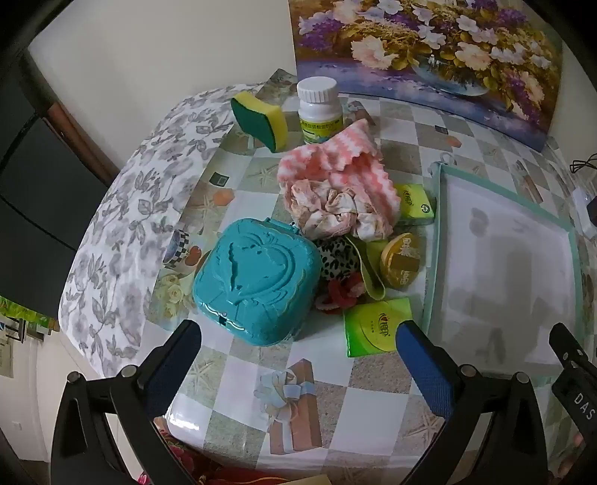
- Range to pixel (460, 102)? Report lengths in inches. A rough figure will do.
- Close to 12 inches.
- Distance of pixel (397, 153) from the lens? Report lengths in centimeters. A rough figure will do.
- Its depth is about 29 centimeters.
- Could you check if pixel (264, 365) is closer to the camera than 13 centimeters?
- No
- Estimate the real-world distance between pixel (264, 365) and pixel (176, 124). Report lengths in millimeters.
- ~565 millimeters
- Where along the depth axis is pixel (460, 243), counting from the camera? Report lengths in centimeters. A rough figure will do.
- Around 22 centimeters.
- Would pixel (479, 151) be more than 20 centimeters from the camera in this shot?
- Yes
